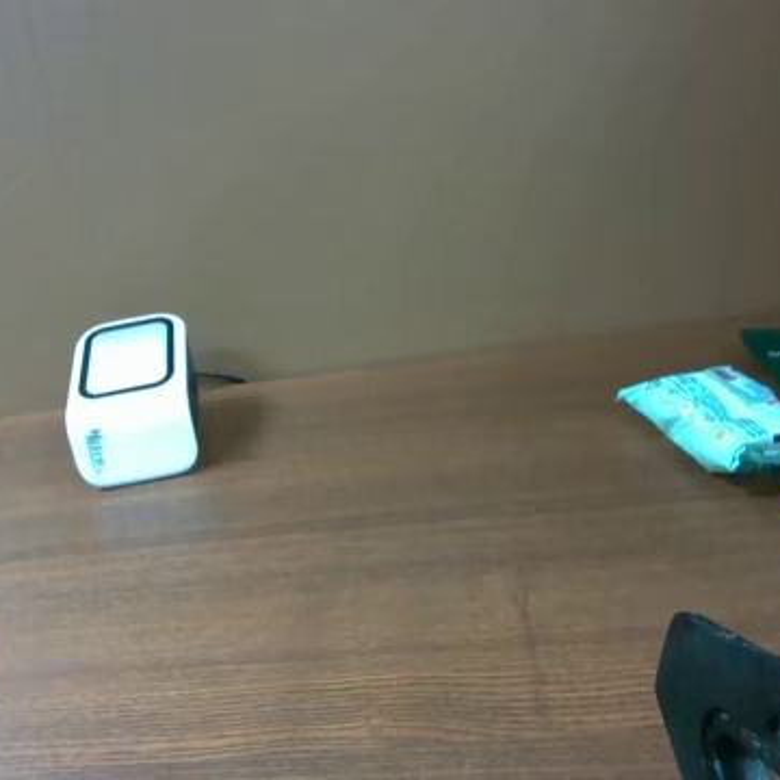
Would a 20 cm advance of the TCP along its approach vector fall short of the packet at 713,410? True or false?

true

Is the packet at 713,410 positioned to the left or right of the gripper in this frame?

Right, that's it.

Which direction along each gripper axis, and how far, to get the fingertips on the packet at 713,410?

Go 23.3 cm to the right, 11.5 cm down and 30.5 cm forward.

